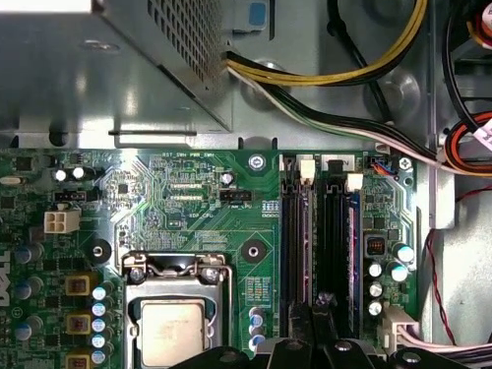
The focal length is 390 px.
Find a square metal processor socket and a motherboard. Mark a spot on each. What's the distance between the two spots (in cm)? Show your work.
Square metal processor socket: pixel (170, 338), depth ≈ 18.4 cm
Motherboard: pixel (124, 261), depth ≈ 18.5 cm
Difference in the image plane ≈ 4.3 cm
Depth difference = 18.5 - 18.4 = 0.1 cm
Total distance = sqrt(difference in the image plane^2 + depth difference^2) = sqrt(4.3^2 + 0.1^2) = 4.3 cm
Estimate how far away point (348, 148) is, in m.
0.20
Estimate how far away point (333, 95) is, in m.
0.20
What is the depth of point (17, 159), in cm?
18.8
